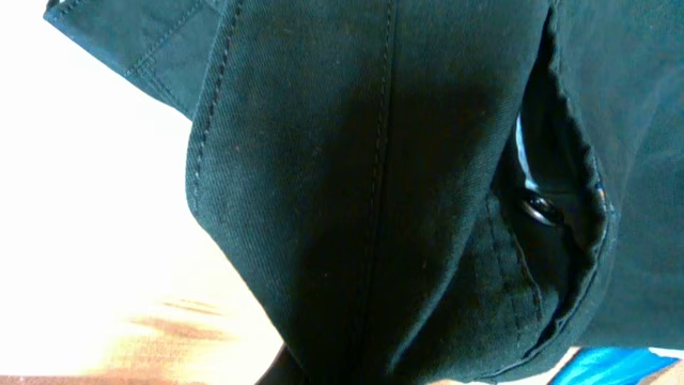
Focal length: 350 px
Input: Is it the case that the spot at (x=615, y=369) is closer to the camera than the spot at (x=111, y=36)? True or false?
Output: false
Input: Is it the case that the spot at (x=83, y=104) is closer to the camera than the spot at (x=86, y=349)? True or false?
Output: true
Input: Is it the case that the spot at (x=134, y=113) is closer to the camera than the spot at (x=88, y=347)? True or false?
Output: true
